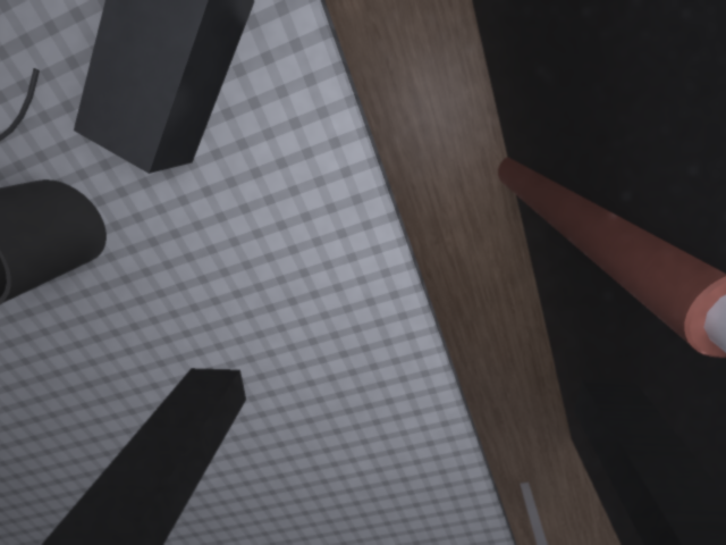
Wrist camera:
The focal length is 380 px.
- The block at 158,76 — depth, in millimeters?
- About 253 mm.
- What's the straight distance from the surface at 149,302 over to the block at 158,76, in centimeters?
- About 22.7 cm.
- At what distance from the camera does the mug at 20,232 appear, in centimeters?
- About 29.7 cm.
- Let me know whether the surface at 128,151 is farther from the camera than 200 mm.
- Yes.
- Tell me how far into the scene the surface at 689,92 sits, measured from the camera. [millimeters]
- About 278 mm.
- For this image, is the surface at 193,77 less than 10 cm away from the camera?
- No.
